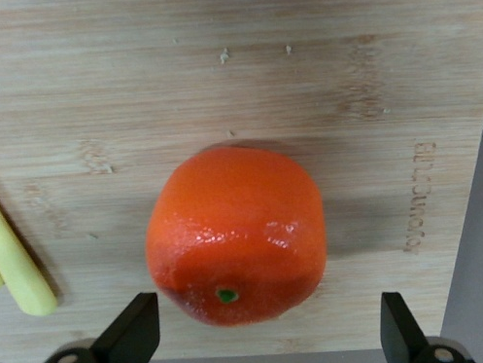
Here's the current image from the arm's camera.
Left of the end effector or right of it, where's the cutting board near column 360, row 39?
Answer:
right
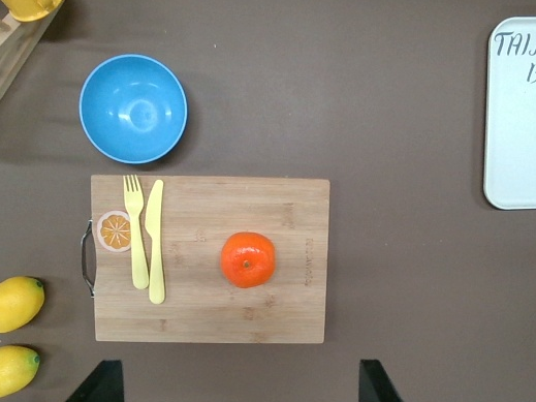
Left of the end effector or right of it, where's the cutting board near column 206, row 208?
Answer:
left
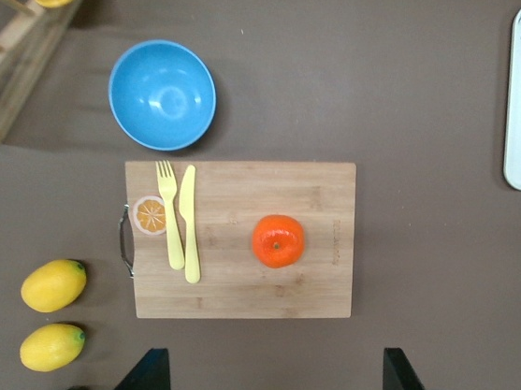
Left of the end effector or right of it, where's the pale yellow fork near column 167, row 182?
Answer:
left
